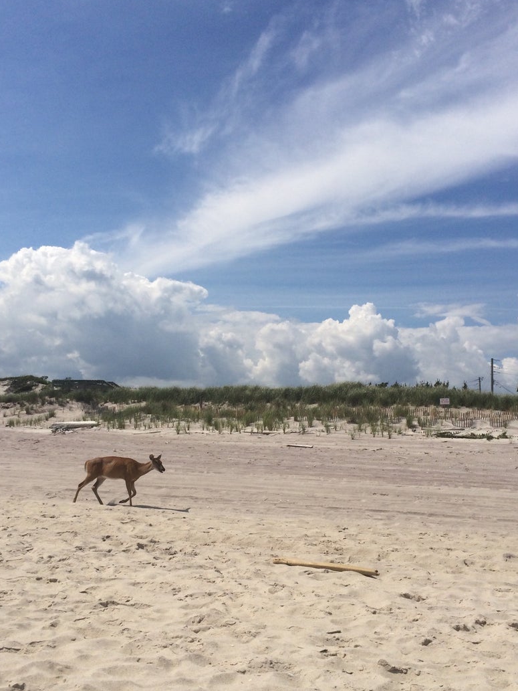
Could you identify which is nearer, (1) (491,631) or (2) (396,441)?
(1) (491,631)

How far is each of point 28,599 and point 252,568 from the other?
2.43 meters

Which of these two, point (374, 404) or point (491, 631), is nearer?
point (491, 631)

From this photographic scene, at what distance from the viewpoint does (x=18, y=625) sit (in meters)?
4.73

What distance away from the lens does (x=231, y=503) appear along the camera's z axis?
10795mm

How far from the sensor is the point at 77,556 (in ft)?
22.5

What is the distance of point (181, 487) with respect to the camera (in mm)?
12245

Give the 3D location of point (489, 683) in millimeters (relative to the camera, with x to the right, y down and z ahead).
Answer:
(1596, 2346, 4164)

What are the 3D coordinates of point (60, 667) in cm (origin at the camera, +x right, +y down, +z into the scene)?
(-136, 221, 403)

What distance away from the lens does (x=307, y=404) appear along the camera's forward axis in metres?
28.2

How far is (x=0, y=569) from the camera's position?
622 cm

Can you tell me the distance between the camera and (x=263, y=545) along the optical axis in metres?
7.86

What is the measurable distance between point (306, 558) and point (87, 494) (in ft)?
19.5

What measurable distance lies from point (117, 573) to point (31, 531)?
2352 millimetres

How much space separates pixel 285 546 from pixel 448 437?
12.1 m

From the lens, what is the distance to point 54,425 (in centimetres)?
2310

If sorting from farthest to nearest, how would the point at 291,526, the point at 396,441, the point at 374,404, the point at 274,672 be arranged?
the point at 374,404 → the point at 396,441 → the point at 291,526 → the point at 274,672

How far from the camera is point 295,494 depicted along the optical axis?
11488 millimetres

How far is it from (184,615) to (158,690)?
1362 mm

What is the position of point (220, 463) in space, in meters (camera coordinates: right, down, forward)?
(-0.97, 2.95, 15.03)

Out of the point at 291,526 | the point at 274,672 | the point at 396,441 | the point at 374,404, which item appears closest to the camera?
the point at 274,672

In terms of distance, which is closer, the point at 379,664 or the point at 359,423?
the point at 379,664

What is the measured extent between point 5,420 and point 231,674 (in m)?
27.5
